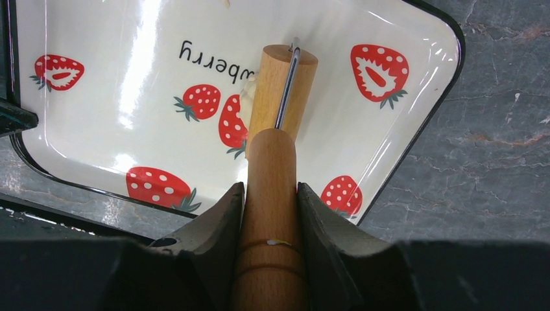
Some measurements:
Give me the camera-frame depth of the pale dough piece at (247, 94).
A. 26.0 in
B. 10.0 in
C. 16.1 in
B. 10.0 in
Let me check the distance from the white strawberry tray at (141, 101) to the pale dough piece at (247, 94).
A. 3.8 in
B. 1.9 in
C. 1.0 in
A. 3.8 in
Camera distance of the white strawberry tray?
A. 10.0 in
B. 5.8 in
A. 10.0 in
